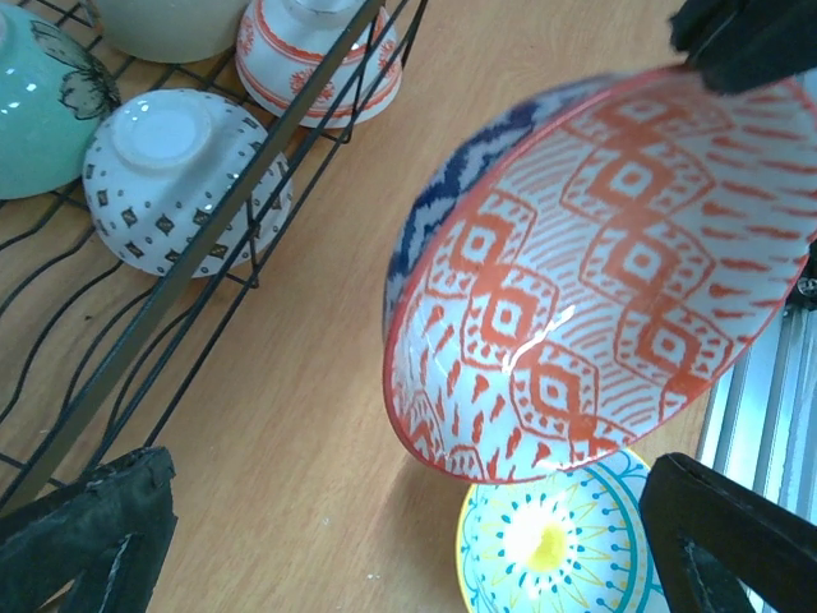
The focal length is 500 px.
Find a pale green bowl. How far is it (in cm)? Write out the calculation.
Location: (58, 90)
Edges: (59, 30), (59, 185)
Apparent size = 185 − 30 = 155 px
Real size ≈ 8.8 cm
Depth = focal length × real size / apparent size = 500 × 8.8 / 155 = 28.4 cm
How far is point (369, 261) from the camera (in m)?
0.338
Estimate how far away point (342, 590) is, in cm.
27.1
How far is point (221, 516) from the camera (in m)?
0.273
